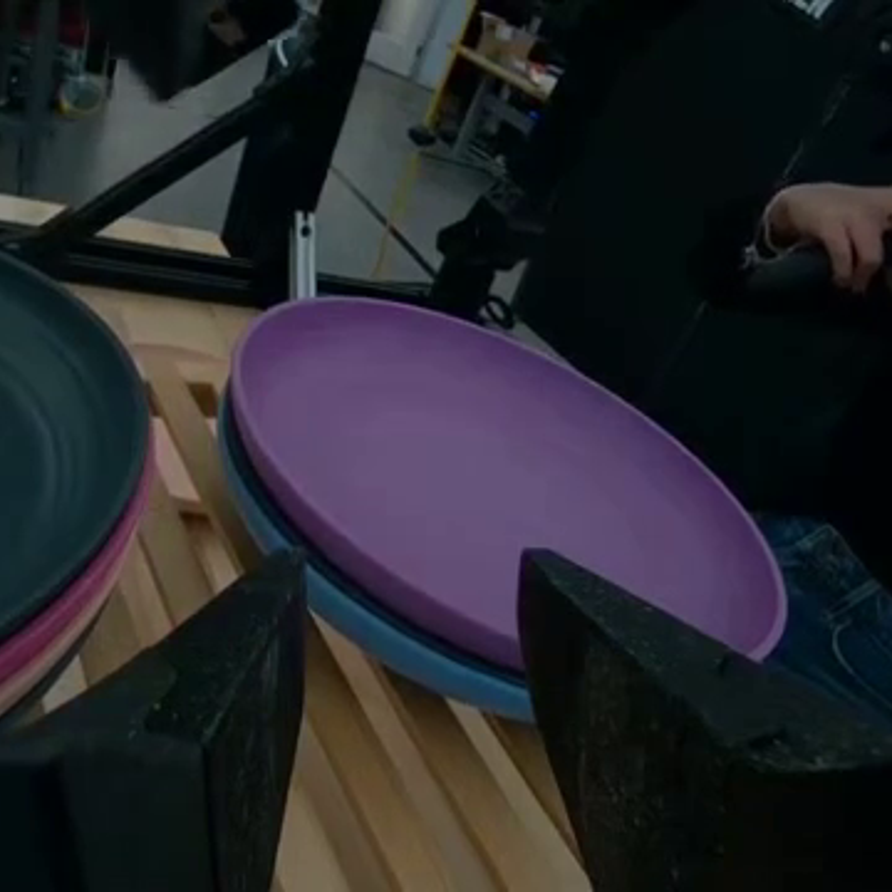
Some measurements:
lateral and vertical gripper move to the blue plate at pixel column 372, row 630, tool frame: Left by 1 cm, down by 5 cm.
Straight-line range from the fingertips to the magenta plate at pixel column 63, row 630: 8 cm.
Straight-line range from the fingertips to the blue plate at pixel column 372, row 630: 9 cm.
